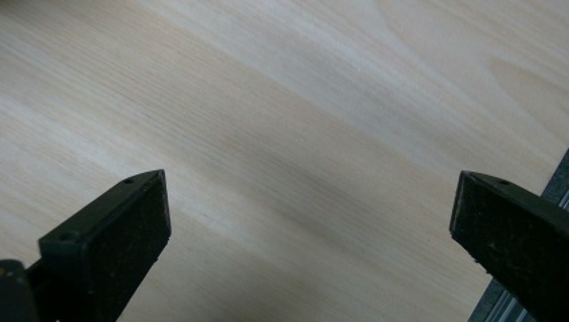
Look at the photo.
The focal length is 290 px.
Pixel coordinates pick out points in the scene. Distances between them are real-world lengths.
the spot at (285, 224) distance from the spot at (391, 26): 0.116 m
depth at the spot at (391, 26): 0.148 m
the spot at (176, 93) z-depth: 0.148 m
camera-to-spot at (83, 40) distance: 0.146 m
the spot at (426, 157) distance from lens: 0.151 m
camera depth of the spot at (285, 224): 0.152 m
line length the spot at (426, 157) to the spot at (83, 40): 0.185 m
